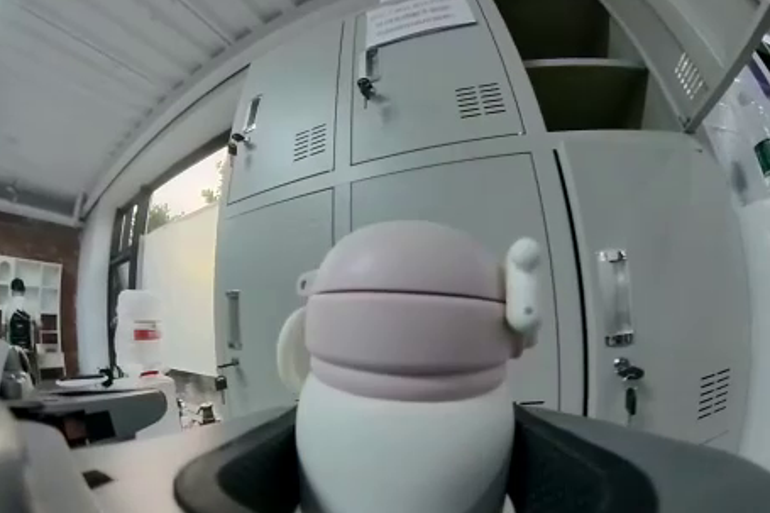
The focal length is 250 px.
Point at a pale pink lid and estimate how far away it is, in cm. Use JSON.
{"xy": [405, 327], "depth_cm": 5.3}
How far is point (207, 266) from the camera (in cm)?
148.7
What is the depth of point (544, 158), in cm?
29.1
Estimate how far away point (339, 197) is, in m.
0.371
